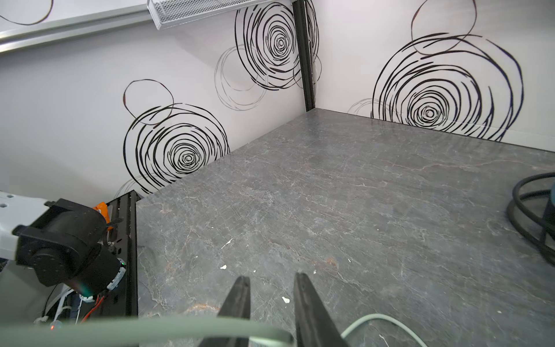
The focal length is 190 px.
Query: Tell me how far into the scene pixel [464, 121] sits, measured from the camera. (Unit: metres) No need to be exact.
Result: The camera is 0.47 metres from pixel [464, 121].
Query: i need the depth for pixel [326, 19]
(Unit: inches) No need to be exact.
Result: Maybe 26 inches.
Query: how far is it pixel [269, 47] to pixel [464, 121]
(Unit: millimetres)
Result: It comes to 601 millimetres.
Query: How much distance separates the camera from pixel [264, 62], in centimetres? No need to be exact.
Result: That's 70 centimetres.
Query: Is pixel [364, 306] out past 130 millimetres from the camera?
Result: Yep.
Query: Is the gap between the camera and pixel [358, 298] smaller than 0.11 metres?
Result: Nope.
